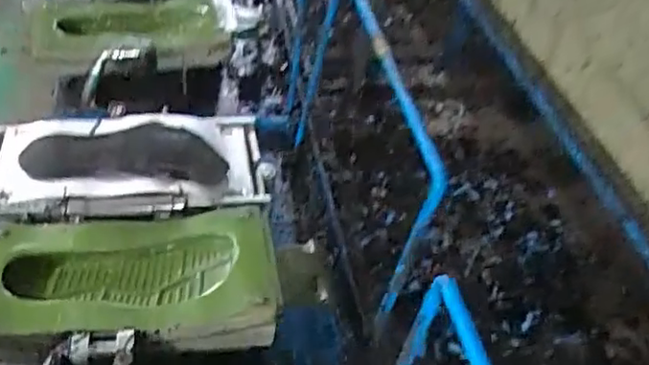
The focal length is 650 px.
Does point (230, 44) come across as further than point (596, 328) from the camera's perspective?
No

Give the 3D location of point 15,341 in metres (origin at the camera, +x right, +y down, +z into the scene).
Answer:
(-0.355, 0.182, 0.683)

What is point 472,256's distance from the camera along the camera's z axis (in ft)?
7.354

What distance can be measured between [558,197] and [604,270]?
280 mm

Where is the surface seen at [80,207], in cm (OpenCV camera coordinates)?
(-33.3, 3.3, 83.2)

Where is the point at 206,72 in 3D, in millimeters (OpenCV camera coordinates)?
(-236, -215, 1256)

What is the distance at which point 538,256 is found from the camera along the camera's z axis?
7.131 ft

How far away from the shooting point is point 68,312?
0.714 metres

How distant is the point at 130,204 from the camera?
2.773ft

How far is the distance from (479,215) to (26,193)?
1.765m

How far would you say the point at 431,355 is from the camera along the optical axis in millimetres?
1719

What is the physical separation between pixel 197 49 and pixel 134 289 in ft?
1.873

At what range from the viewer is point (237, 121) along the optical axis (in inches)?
40.53

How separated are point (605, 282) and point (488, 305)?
1.059 feet

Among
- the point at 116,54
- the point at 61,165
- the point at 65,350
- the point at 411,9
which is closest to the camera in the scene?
the point at 65,350

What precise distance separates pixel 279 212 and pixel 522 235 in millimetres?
1312

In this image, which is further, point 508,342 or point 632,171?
point 508,342

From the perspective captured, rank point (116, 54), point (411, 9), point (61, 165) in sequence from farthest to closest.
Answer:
point (411, 9), point (116, 54), point (61, 165)

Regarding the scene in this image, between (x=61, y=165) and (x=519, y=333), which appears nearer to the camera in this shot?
(x=61, y=165)

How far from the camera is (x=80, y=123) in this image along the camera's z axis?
3.152ft

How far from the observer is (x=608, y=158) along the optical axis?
4.884ft

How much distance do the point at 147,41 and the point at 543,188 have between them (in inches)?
59.93

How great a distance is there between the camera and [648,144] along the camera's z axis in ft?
4.551
